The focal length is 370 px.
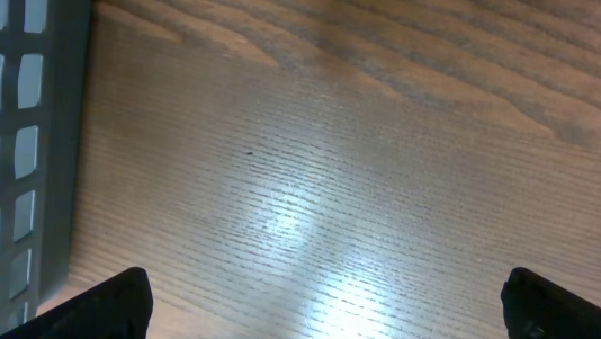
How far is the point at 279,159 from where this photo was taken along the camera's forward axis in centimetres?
22.5

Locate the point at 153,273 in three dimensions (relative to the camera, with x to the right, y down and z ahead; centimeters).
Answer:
(-10.1, 7.2, 26.1)

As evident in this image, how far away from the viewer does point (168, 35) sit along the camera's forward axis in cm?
21.8

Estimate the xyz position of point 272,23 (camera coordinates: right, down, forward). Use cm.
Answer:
(-1.5, -8.3, 20.5)

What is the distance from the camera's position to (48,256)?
0.242 m

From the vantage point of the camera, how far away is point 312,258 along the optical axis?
0.238 m

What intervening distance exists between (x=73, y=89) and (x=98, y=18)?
0.147 feet

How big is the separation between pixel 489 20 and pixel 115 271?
0.287 metres

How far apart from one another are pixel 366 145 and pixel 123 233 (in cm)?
17.5

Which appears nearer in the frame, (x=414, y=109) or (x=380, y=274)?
(x=414, y=109)

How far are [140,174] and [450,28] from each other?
0.208 m

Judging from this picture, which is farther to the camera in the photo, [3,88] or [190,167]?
[190,167]

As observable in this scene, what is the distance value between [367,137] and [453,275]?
0.336ft

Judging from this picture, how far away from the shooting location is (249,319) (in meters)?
0.257

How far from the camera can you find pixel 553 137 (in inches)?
7.64

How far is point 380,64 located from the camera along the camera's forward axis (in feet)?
0.658

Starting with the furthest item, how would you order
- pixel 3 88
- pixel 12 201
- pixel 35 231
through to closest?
pixel 35 231 > pixel 12 201 > pixel 3 88

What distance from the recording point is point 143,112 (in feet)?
0.762

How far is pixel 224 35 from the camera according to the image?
0.694 feet

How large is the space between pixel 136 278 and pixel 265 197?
0.139 m

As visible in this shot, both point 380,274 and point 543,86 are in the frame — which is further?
point 380,274

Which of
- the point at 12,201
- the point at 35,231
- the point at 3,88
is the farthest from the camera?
the point at 35,231

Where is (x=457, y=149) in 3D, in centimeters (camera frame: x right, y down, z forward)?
(9.0, -1.2, 20.5)
